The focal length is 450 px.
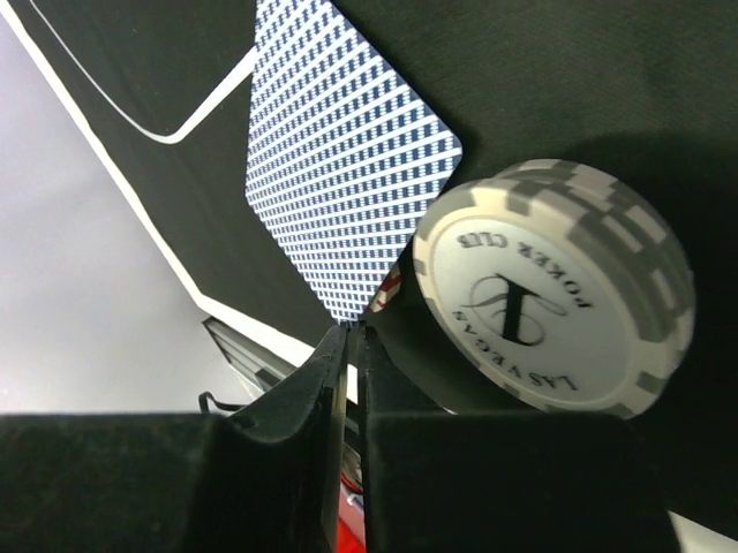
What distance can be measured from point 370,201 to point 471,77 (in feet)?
0.139

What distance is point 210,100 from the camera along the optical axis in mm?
162

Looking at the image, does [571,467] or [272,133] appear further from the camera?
[272,133]

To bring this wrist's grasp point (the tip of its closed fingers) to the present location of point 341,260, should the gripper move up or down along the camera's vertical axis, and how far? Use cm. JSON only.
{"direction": "up", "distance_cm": 2.5}

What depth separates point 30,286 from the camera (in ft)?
1.602

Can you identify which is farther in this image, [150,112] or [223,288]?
[223,288]

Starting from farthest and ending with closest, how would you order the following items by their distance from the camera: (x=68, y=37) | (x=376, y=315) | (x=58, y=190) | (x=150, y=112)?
(x=58, y=190)
(x=68, y=37)
(x=150, y=112)
(x=376, y=315)

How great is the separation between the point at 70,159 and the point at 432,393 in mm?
523

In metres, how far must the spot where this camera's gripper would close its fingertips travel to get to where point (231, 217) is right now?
0.110

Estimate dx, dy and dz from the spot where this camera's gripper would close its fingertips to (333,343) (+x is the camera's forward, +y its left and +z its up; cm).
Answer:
(-2.0, 0.5, 0.1)

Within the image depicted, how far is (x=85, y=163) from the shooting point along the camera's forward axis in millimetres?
506

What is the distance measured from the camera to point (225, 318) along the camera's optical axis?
431 millimetres

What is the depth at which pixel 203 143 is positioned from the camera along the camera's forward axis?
0.194 metres

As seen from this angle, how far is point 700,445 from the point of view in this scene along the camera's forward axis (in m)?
0.081

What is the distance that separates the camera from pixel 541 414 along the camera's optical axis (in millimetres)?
35

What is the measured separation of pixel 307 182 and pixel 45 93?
1.670 feet

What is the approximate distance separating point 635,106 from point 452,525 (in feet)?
0.181

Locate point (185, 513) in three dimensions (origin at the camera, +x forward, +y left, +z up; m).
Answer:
(0.031, 0.013, -0.016)

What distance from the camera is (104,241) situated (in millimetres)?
524

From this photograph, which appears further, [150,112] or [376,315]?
[150,112]

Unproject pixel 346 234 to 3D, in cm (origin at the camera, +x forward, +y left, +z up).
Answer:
(12.5, 0.7, 1.2)

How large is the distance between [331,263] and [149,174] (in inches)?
9.39

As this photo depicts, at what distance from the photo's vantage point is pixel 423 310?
12.9 centimetres

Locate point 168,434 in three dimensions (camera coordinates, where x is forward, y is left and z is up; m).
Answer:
(0.033, 0.015, -0.012)

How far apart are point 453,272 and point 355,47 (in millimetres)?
50

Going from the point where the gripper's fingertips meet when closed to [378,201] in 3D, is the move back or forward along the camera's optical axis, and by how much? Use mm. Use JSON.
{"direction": "back", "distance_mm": 42}

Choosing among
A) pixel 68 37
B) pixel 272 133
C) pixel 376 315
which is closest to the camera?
pixel 272 133
